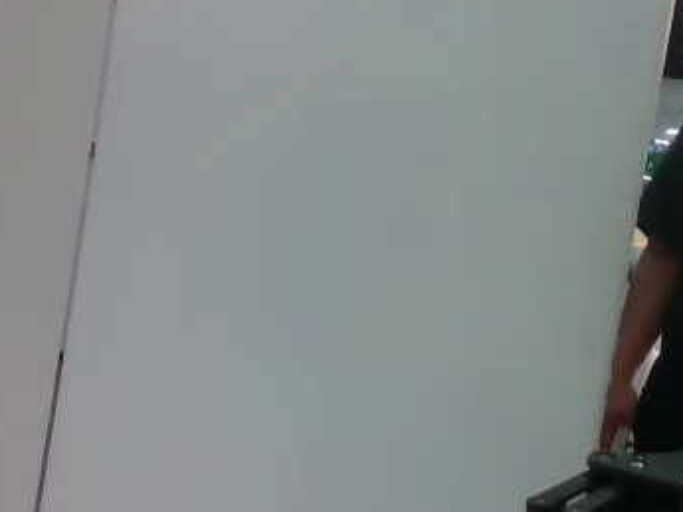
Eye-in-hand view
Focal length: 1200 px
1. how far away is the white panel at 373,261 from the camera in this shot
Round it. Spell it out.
eighty-one centimetres
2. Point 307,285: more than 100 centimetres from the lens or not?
no
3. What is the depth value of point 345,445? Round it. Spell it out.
eighty-two centimetres
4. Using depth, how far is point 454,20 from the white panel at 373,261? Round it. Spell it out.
seventeen centimetres
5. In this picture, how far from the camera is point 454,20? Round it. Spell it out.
seventy-nine centimetres
